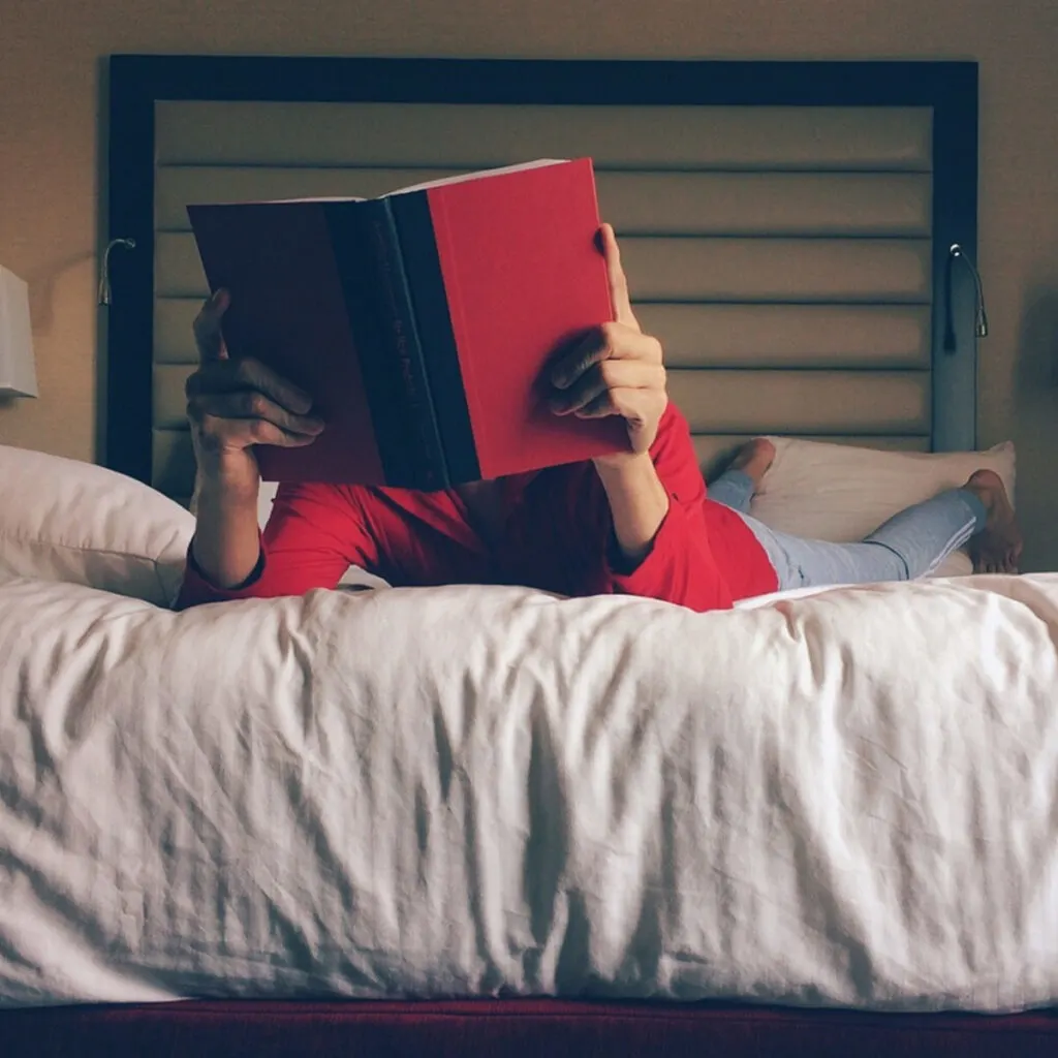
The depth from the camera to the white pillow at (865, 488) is 2.90 m.
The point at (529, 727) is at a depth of 1.34 m.
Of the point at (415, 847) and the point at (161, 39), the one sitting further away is the point at (161, 39).
